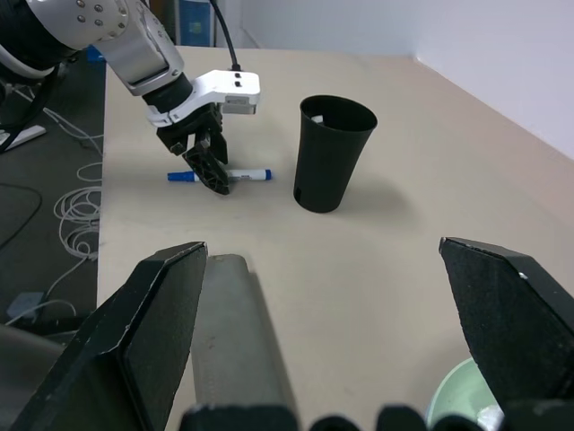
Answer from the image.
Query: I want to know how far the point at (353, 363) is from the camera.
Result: 28.5 centimetres.
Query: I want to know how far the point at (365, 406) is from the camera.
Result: 26.2 centimetres.
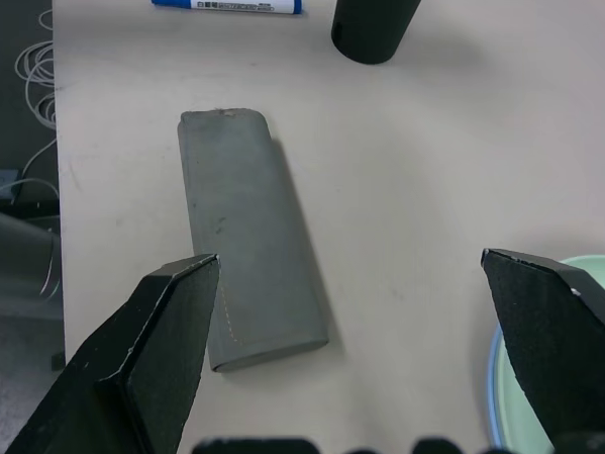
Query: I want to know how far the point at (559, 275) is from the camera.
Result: 7.3 centimetres.
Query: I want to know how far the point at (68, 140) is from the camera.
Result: 25.0 centimetres.
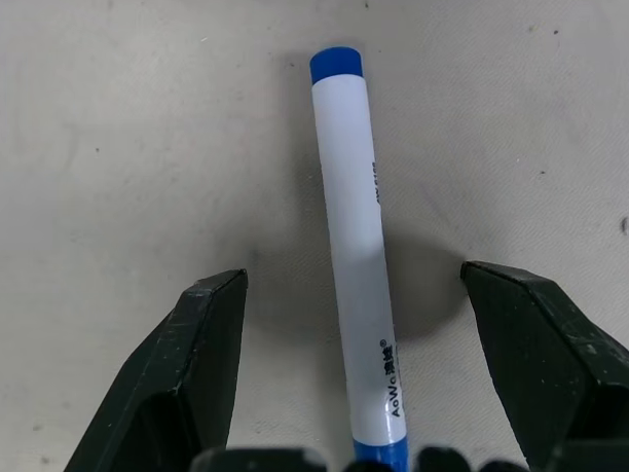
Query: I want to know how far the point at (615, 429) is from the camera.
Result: 6.2 centimetres.
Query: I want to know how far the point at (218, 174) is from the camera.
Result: 11.0 centimetres.
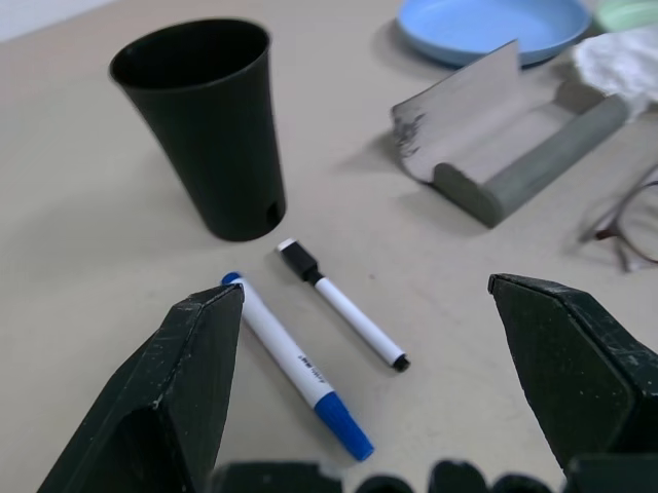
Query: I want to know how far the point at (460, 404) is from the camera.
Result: 19.1 centimetres.
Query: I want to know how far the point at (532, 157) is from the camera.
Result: 26.3 centimetres.
